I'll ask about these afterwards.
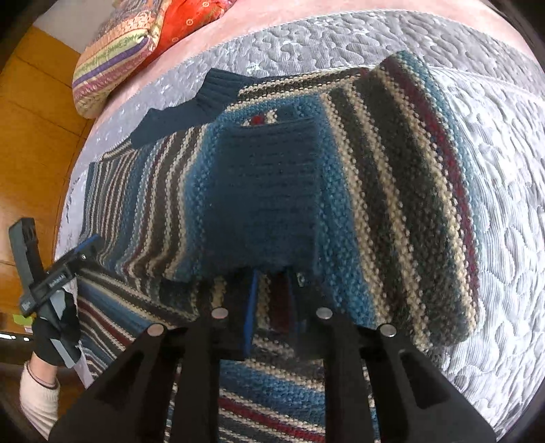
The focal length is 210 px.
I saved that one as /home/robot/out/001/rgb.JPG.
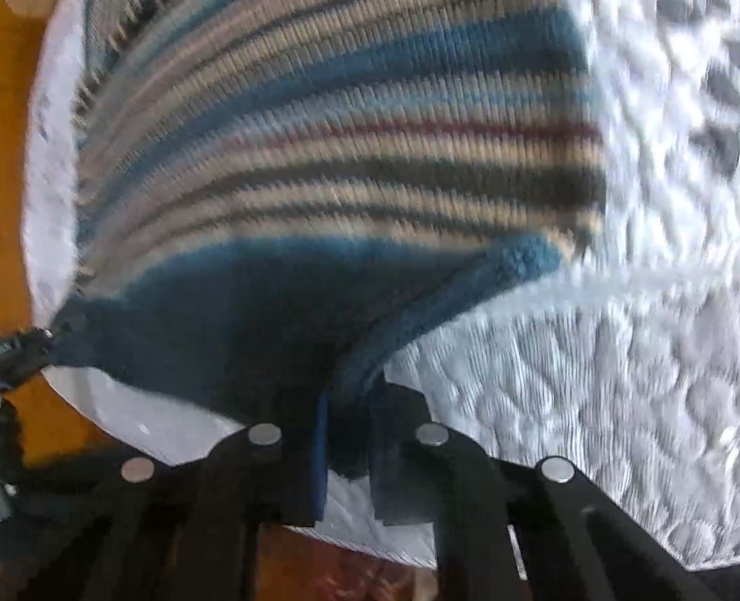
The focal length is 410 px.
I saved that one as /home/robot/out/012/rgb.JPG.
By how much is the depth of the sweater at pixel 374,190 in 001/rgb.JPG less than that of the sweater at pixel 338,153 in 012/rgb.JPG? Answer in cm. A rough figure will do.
10 cm
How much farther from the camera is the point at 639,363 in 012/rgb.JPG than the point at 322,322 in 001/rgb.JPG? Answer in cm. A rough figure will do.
9 cm
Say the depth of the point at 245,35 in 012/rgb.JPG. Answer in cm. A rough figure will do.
24 cm
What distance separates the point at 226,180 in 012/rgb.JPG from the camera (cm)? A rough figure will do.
25 cm
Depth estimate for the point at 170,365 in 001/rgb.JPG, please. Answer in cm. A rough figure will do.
6 cm
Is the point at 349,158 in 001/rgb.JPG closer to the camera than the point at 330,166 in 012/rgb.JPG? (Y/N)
Y
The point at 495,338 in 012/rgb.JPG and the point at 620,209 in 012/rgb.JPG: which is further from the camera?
the point at 495,338 in 012/rgb.JPG
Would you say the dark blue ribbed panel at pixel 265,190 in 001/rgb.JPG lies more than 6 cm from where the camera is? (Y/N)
Y
